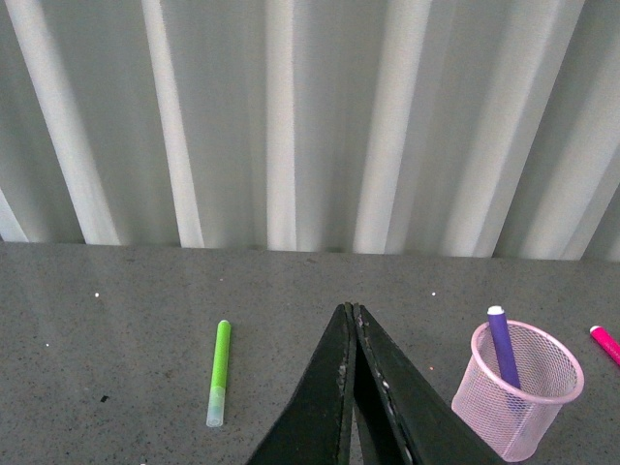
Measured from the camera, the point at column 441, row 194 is 0.655 m away.
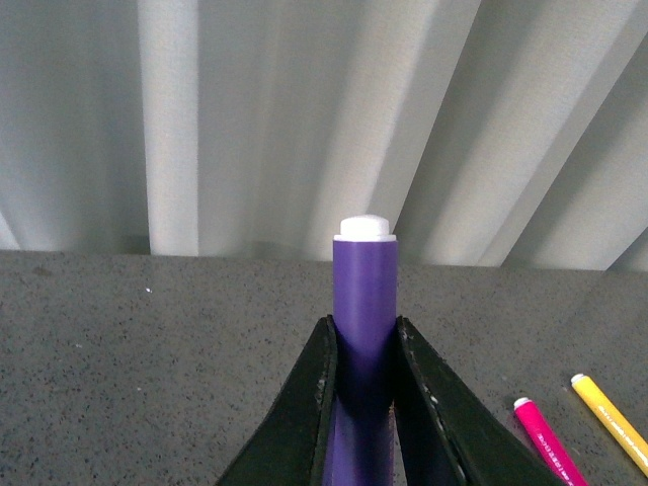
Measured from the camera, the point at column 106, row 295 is 0.329 m away.
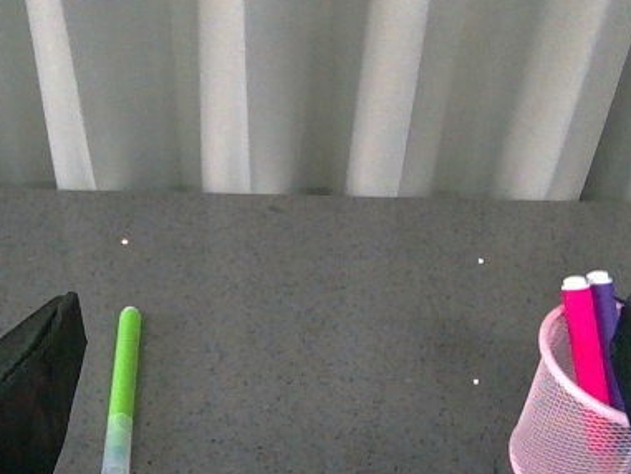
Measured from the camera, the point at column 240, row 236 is 0.600 m away.
